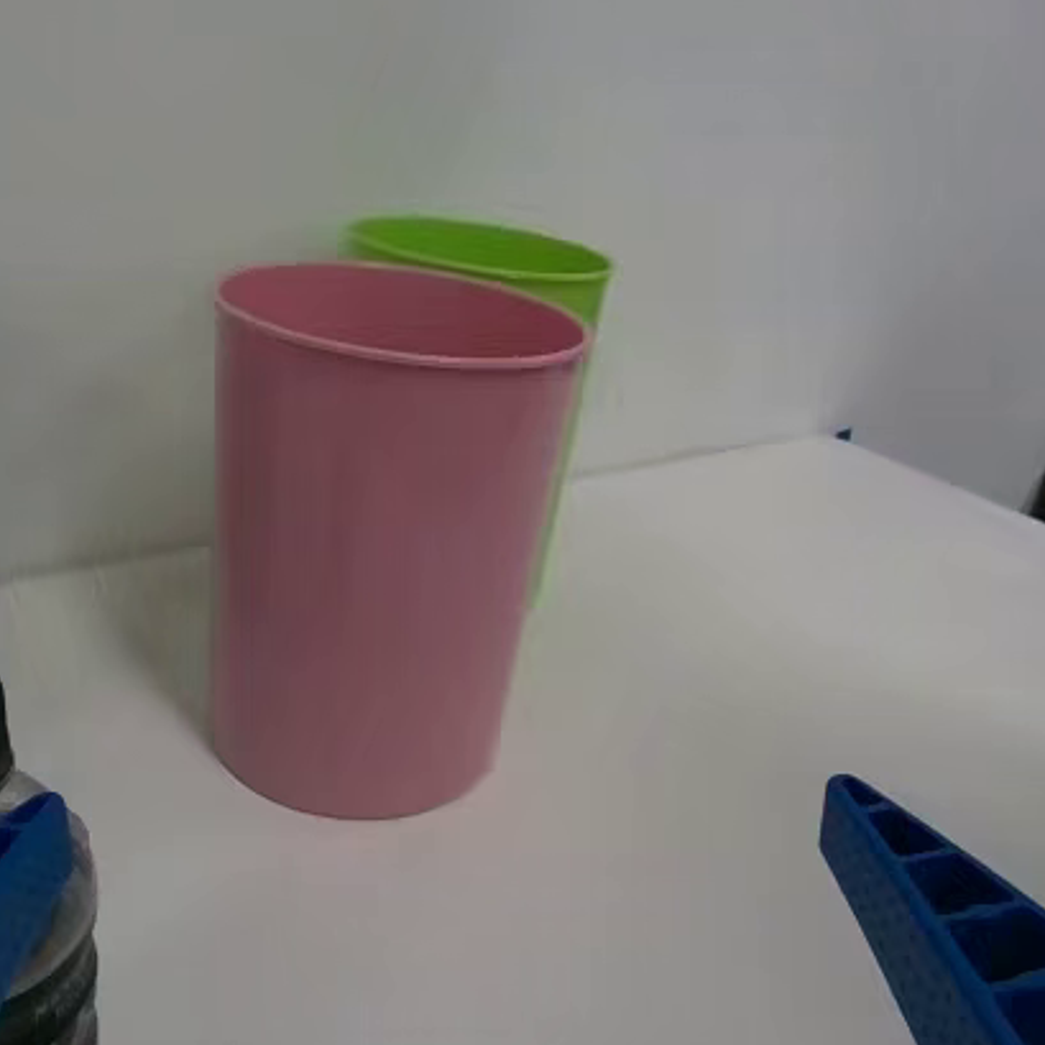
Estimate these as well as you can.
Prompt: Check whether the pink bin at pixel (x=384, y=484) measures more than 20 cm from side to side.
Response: No

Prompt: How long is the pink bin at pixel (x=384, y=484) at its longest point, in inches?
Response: About 10.4 in

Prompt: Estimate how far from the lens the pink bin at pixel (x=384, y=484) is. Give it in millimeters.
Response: About 384 mm

